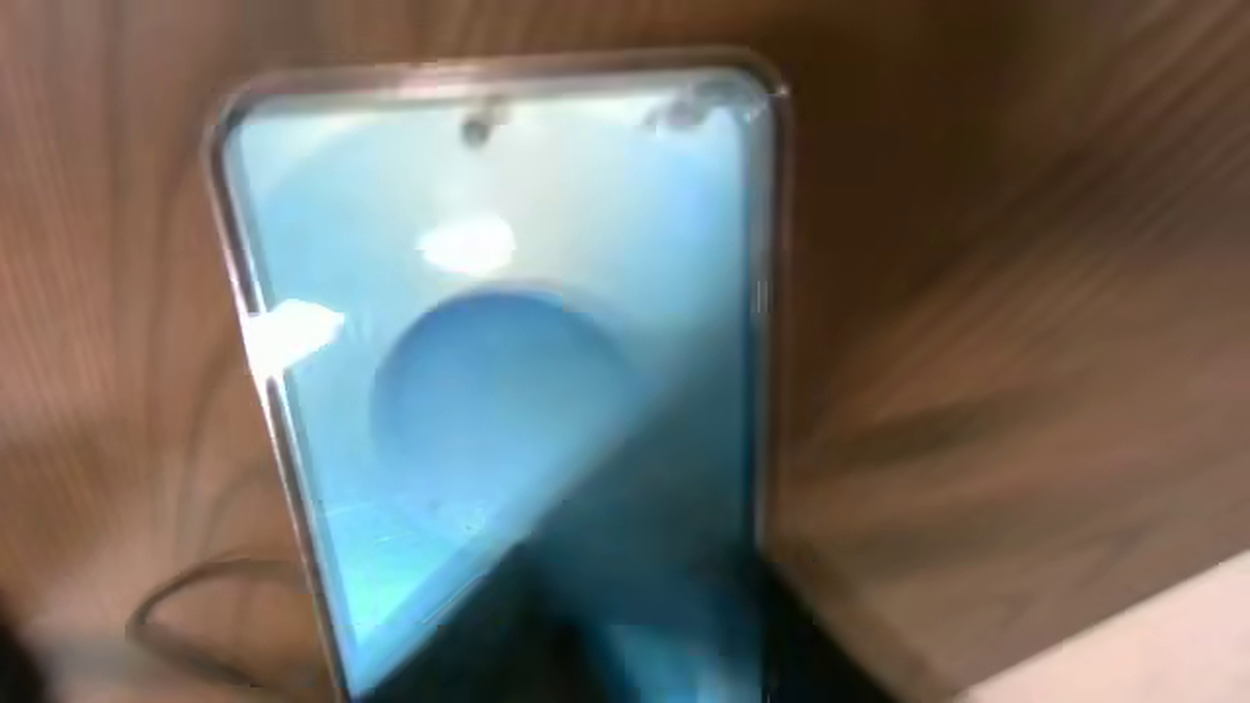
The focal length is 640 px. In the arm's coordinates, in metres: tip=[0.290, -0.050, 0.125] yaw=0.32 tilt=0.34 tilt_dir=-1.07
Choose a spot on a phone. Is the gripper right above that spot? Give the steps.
Phone: at (500, 481)
Spot straight below the gripper: (623, 577)
Offset right in the image: about -0.017 m
Offset up in the image: about 0.019 m
Image right, in the arm's axes = (cos(yaw), sin(yaw)) = (cos(0.32), sin(0.32)) = (0.949, 0.315)
Image up, in the arm's axes = (-sin(yaw), cos(yaw)) = (-0.315, 0.949)
Move = offset right * image right + offset up * image up = -0.017 * (0.949, 0.315) + 0.019 * (-0.315, 0.949) = (-0.022, 0.013) m
Target = tip + move = (0.290, -0.050) + (-0.022, 0.013) = (0.268, -0.037) m
Distance to move = sqrt((-0.022)^2 + 0.013^2) = 0.026 m
Lined up (within 0.02 m)? 0.026 >= 0.02, so no
